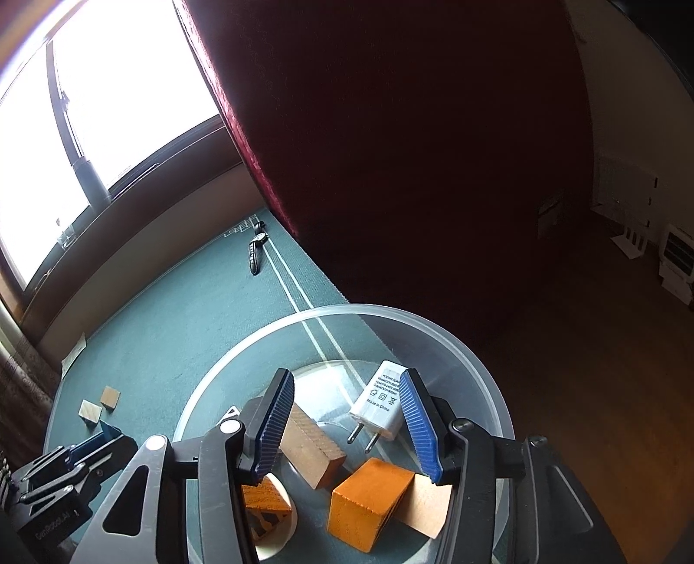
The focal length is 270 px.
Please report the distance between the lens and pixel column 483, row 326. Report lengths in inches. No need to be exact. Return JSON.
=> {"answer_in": 32}
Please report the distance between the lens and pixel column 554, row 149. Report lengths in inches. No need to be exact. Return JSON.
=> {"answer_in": 24}
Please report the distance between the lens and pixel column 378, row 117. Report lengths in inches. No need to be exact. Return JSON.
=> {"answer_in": 15}
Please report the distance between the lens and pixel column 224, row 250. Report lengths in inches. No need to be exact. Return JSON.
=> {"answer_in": 18}
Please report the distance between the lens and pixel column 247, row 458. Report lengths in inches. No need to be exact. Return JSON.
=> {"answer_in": 3}
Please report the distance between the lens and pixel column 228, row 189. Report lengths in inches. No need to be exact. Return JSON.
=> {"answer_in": 22}
